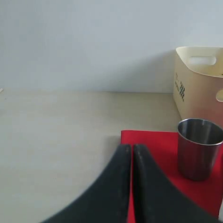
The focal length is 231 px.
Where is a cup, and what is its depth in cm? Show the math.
Position in the image: (198, 154)
Edge pixels: (201, 119), (201, 180)
Apparent size = 180 - 119 = 61 px
Real size ≈ 10.3 cm
Depth = focal length * real size / apparent size = 231 * 10.3 / 61 = 39.0 cm
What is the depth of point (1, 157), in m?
0.431
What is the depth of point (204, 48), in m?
0.655
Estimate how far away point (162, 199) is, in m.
0.070
